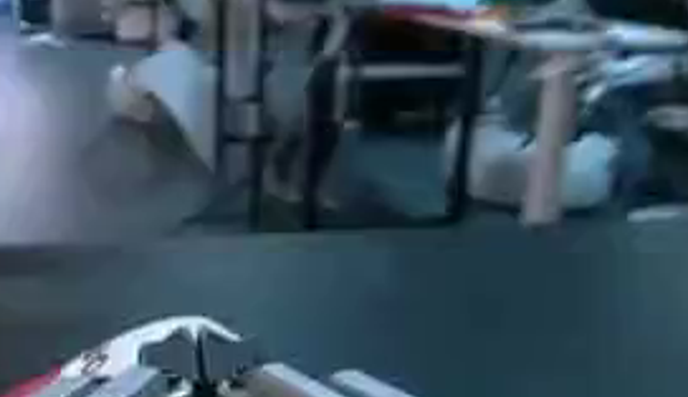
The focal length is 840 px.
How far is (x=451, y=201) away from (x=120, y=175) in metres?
1.329

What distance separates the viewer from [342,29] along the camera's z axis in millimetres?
2378

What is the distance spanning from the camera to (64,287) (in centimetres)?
55.3

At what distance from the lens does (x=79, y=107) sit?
4.347 meters

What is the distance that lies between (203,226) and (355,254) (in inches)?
90.14

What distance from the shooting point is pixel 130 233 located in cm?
281.2

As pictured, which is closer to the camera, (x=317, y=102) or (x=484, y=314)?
(x=484, y=314)

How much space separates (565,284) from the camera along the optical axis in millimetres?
627

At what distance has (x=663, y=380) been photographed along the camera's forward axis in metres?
0.520

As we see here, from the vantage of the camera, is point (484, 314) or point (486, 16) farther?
point (486, 16)

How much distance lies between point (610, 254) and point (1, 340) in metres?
0.452

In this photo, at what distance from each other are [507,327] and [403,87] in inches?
157.21

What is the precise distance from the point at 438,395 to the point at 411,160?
339.3 cm

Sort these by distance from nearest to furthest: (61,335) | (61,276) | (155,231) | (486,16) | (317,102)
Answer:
(61,335) → (61,276) → (486,16) → (317,102) → (155,231)

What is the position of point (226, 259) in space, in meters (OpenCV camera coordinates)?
(-0.088, 0.045, 0.618)

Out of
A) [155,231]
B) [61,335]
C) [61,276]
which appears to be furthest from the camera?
[155,231]

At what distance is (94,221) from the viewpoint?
2.883 metres

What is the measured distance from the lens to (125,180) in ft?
10.846

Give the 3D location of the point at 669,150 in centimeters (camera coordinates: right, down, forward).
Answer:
(115.3, -18.4, 338.0)

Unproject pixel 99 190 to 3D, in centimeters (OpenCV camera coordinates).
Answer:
(-95.0, -2.6, 316.0)

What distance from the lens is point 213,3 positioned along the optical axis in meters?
4.019

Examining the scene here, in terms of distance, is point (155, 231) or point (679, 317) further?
point (155, 231)

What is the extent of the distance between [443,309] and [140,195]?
2.722 metres
